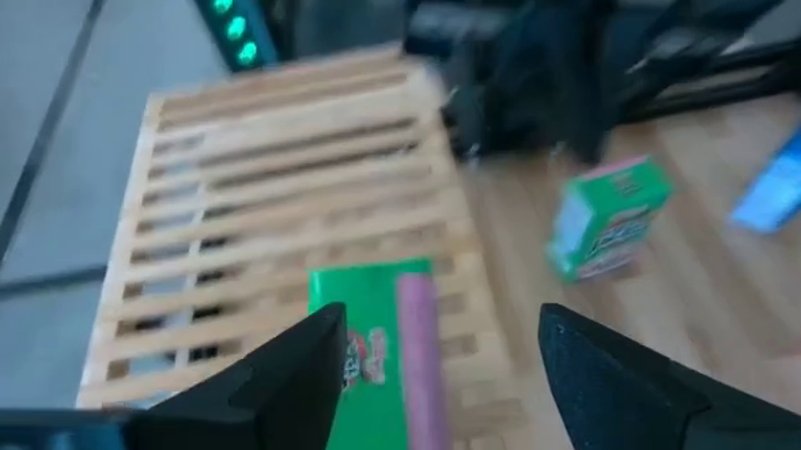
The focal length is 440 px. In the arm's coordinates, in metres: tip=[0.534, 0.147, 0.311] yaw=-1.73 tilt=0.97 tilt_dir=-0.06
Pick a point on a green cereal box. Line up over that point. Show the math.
Green cereal box: pixel (616, 196)
Where the gripper would land: (472, 444)
Offset right in the image ≈ 0.131 m
Offset up in the image ≈ 0.192 m
Image right, in the arm's axes = (cos(yaw), sin(yaw)) = (cos(-1.73), sin(-1.73)) = (-0.159, -0.987)
Image up, in the arm's axes = (-sin(yaw), cos(yaw)) = (0.987, -0.159)
Move = offset right × image right + offset up × image up = 0.131 × (-0.159, -0.987) + 0.192 × (0.987, -0.159) = (0.169, -0.160) m
Goal = tip + move = (0.534, 0.147) + (0.169, -0.160) = (0.703, -0.013) m
Length of the move = √(0.169² + (-0.160)²) = 0.233 m
Lined up before moving (within 0.02 m)? 0.233 ≥ 0.02, so no
